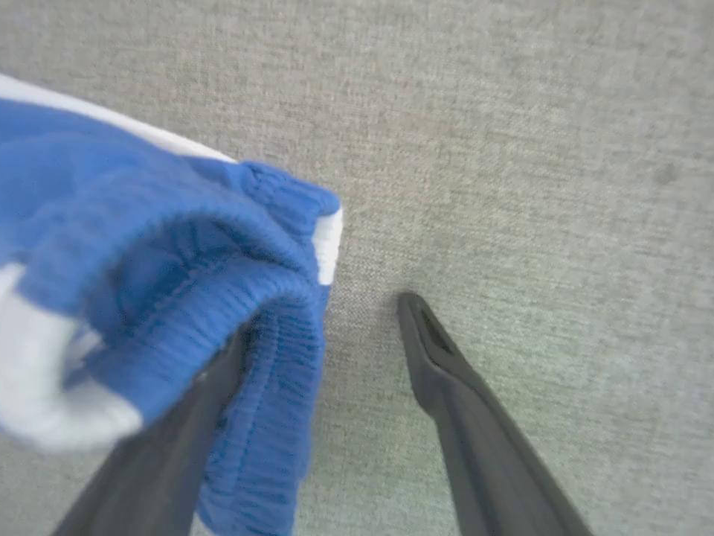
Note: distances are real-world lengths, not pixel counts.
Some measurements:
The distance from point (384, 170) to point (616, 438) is 9.5cm.
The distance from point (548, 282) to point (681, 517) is 8.2cm.
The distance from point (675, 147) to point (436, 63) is 5.9cm.
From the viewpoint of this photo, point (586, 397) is 10.4cm away.
